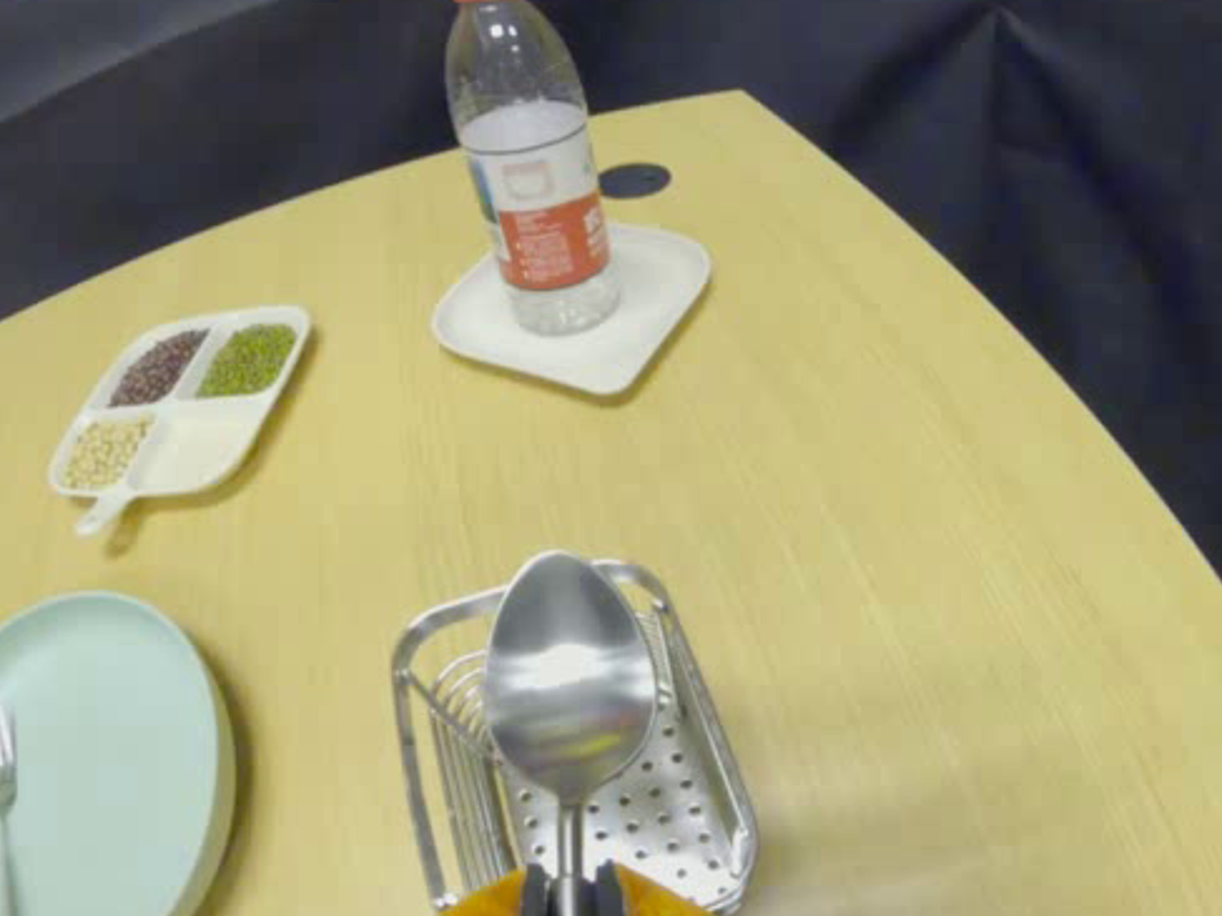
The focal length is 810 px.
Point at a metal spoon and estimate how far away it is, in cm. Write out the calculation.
Position in the image: (540, 638)
Opposite edges: (493, 744), (641, 744)
Span in the image = 641 − 493 = 148 px
Actual span ≈ 3.0 cm
Distance = focal length × actual span / span in the image = 810 × 3.0 / 148 = 16.4 cm
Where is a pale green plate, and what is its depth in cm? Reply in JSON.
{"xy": [116, 826], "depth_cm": 27.5}
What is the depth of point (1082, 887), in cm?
21.0
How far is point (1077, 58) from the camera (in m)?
0.59
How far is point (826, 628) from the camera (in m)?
0.30
